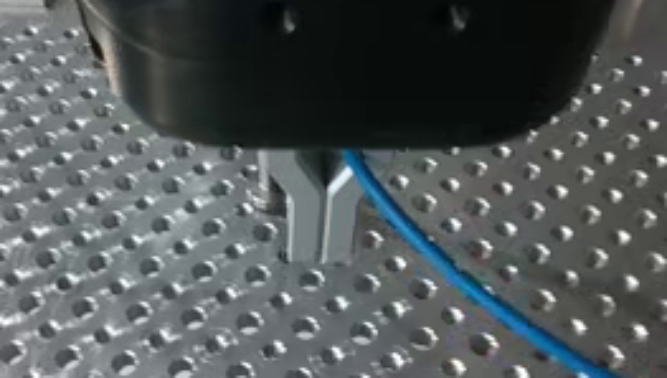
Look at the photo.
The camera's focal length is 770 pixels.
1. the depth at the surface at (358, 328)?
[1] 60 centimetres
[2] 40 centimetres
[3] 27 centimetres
3
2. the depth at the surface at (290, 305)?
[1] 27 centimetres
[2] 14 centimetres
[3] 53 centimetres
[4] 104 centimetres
1
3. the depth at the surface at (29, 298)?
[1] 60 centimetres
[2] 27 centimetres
2
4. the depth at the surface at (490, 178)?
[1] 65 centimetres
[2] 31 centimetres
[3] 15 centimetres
2
